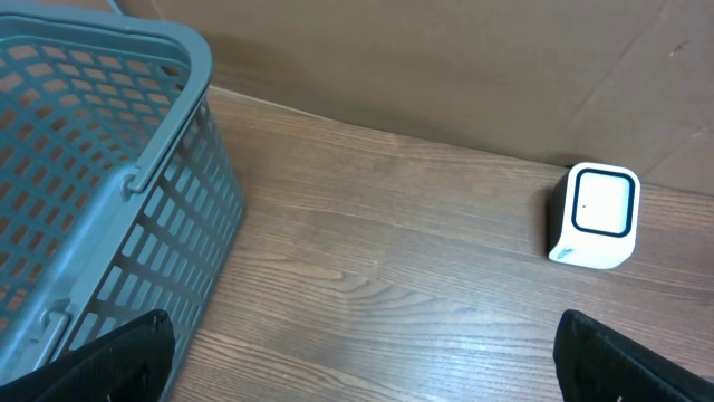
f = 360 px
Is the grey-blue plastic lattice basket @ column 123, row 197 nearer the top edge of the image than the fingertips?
yes
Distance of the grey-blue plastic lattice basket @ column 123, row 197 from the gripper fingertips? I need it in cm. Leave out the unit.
25.8
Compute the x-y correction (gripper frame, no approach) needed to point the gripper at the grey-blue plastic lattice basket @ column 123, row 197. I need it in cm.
left: 18.1 and down: 4.6
